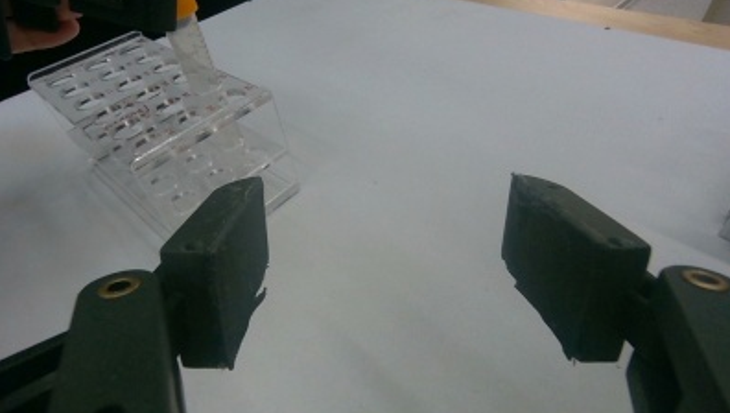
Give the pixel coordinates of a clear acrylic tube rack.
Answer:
(164, 126)

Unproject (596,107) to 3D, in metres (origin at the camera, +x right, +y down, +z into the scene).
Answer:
(0.165, -0.070, 0.288)

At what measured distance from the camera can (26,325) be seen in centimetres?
20.8

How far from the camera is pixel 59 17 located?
204mm

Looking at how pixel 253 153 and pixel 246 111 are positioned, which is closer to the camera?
pixel 246 111

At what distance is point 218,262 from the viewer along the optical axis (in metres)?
0.072

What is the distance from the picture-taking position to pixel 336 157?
0.279 meters

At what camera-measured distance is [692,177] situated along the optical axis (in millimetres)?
232

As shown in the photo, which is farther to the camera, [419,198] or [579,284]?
[419,198]

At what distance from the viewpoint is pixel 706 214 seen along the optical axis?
0.214 metres

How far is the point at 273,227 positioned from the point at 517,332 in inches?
5.67

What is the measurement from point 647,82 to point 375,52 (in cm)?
22.5

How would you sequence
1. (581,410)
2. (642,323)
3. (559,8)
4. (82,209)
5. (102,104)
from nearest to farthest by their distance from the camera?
(642,323) < (581,410) < (102,104) < (82,209) < (559,8)

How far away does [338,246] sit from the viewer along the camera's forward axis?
0.225 m

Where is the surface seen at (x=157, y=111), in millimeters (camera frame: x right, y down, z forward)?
(-111, -51, 211)

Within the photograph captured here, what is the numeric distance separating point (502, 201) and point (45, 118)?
1.308ft

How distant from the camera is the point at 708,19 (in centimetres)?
122.1

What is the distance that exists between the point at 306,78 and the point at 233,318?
1.041 ft
